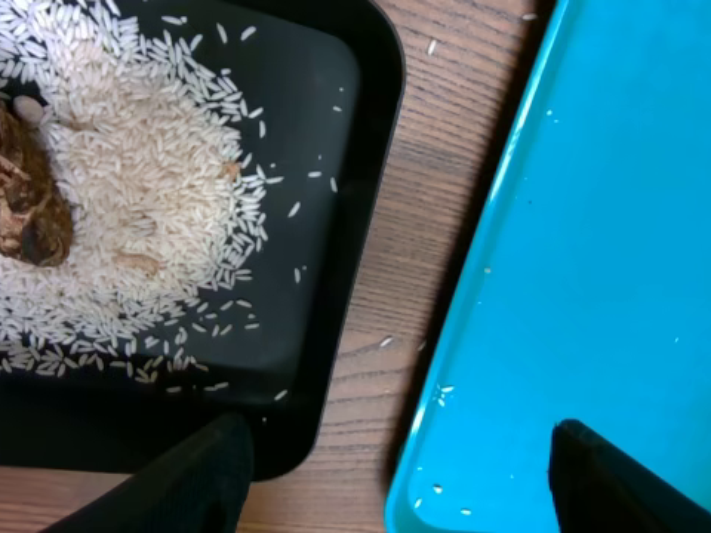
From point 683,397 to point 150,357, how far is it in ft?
0.927

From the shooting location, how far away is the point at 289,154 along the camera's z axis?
194mm

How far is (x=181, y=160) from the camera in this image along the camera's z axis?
18.8 cm

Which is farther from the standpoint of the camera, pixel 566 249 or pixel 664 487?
pixel 566 249

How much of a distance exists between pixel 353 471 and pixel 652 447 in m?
0.178

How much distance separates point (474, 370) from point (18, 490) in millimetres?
224

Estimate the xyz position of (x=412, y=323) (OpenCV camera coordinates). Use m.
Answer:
(0.028, 0.027, 0.229)

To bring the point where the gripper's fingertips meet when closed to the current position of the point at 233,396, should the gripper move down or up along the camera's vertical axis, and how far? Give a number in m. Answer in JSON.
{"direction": "down", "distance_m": 0.026}

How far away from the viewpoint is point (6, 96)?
0.583 feet

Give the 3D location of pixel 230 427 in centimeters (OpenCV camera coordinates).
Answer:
(-2.2, 2.9, 8.8)

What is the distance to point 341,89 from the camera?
0.615 feet

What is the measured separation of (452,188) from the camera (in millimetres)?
208

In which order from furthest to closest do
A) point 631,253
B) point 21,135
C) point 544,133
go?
point 631,253 > point 544,133 > point 21,135

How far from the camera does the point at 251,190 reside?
197 mm

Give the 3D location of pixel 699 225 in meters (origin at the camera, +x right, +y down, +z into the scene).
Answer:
(0.170, -0.020, 0.221)

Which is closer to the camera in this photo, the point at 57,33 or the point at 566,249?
the point at 57,33

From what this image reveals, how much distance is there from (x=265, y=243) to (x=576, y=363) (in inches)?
6.65

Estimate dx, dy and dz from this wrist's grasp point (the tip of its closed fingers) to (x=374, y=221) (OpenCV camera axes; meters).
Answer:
(0.000, -0.054, 0.116)

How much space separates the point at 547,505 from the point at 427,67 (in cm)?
25.4

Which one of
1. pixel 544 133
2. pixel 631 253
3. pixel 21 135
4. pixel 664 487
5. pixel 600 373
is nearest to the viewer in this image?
pixel 664 487

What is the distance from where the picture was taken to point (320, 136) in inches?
7.60

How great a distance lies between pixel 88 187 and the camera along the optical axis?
0.184 metres

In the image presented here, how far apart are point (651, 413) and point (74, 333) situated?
0.969ft

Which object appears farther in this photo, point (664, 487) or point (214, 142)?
point (214, 142)

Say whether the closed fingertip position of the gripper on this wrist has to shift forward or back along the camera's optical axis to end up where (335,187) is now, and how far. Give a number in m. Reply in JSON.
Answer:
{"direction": "forward", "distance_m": 0.106}

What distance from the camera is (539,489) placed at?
0.888 ft

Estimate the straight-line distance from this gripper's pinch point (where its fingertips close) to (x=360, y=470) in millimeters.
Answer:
179
